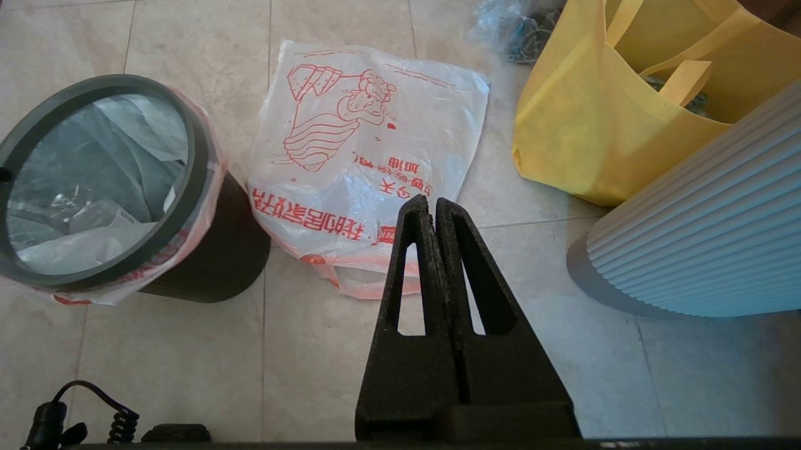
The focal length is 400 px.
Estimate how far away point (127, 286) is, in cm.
41.4
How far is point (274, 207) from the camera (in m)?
0.542
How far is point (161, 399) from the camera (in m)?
0.589
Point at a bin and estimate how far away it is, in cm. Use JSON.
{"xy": [213, 262], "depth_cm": 54.3}
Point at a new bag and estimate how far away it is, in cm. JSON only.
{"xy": [369, 144], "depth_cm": 60.0}
